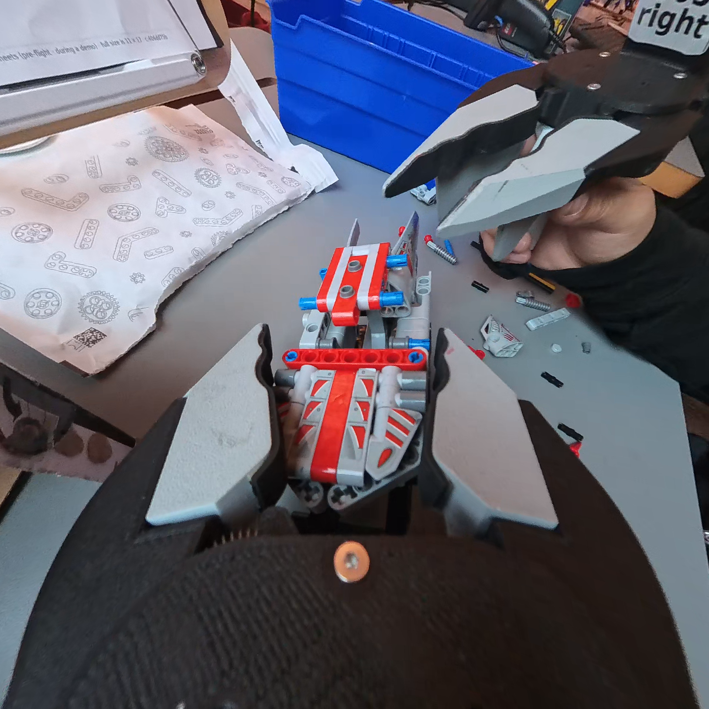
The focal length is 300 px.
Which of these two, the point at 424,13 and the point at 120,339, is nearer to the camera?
the point at 120,339

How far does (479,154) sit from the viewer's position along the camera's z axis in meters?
0.159

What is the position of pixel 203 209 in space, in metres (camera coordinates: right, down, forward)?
(-0.118, -0.114, 0.234)

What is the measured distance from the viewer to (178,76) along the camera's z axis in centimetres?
21.8

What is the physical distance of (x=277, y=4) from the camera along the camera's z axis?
0.278 meters

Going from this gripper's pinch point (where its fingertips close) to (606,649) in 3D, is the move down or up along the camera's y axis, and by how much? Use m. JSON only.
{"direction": "down", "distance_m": 0.056}

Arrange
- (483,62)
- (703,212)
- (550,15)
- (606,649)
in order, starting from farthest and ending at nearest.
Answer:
1. (703,212)
2. (550,15)
3. (483,62)
4. (606,649)

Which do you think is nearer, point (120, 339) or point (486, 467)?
point (486, 467)

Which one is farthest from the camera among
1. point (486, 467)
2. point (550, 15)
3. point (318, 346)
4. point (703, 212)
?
point (703, 212)

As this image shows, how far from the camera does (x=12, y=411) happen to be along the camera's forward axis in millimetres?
82

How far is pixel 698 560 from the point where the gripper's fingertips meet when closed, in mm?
262

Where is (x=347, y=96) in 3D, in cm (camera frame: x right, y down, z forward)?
(-0.7, -26.5, 30.5)

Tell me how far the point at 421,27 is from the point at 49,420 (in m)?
0.566

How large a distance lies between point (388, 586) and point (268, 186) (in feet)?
0.997

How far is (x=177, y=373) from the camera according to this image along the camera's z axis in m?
0.176

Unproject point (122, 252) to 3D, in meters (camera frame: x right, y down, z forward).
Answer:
(-0.151, -0.066, 0.193)

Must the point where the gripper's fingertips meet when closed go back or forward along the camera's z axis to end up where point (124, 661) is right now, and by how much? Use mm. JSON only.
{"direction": "back", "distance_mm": 112}

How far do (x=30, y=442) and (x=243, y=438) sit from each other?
6.8 centimetres

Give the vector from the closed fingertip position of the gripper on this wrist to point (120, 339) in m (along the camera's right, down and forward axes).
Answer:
(-0.138, 0.006, 0.023)

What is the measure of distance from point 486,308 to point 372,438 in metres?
0.223

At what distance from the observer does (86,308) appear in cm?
17.6

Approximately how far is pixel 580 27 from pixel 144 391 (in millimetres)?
1248

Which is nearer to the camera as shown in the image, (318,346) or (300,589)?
(300,589)

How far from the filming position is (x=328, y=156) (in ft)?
1.150

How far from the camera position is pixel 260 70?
0.434 meters

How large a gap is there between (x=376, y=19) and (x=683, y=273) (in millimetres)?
473

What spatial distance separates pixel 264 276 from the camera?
231 mm
